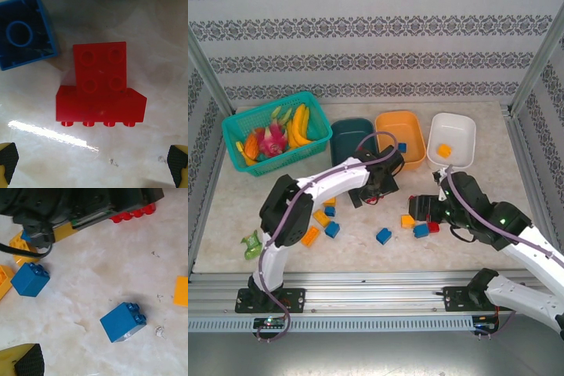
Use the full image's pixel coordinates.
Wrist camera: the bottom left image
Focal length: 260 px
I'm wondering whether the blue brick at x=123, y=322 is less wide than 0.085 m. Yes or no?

yes

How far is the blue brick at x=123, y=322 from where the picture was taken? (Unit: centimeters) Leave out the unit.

29.5

